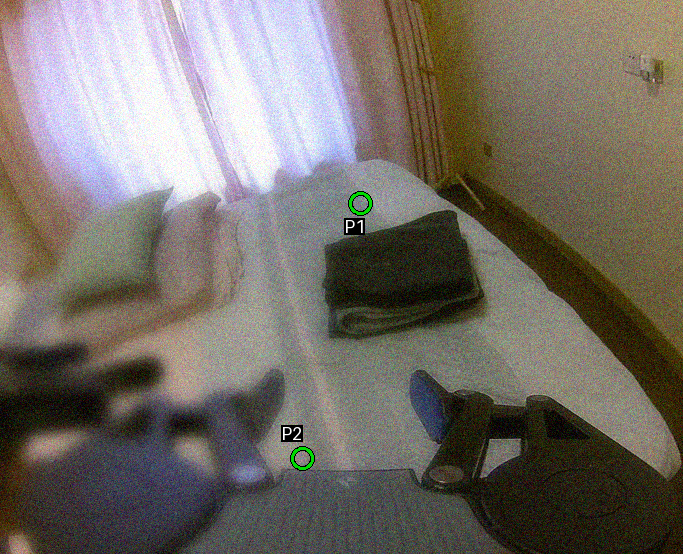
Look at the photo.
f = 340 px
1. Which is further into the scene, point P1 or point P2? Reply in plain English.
In terms of distance to the camera, between point P1 and point P2 the larger belongs to point P1.
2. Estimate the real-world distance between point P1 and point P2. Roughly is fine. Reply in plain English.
The distance separating point P1 and point P2 is roughly 85 centimetres.
